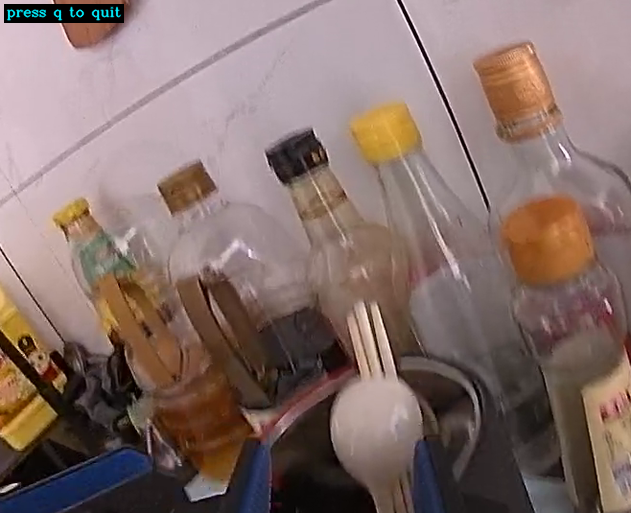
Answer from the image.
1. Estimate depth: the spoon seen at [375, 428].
23.8 cm.
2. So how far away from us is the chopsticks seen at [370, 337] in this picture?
25.4 cm.
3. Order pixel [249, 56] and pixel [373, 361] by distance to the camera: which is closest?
Pixel [373, 361].
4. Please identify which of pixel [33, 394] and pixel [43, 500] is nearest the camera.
Pixel [43, 500].
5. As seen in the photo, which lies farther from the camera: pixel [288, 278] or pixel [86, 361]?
Pixel [86, 361].
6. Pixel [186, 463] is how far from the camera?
55.4 cm.
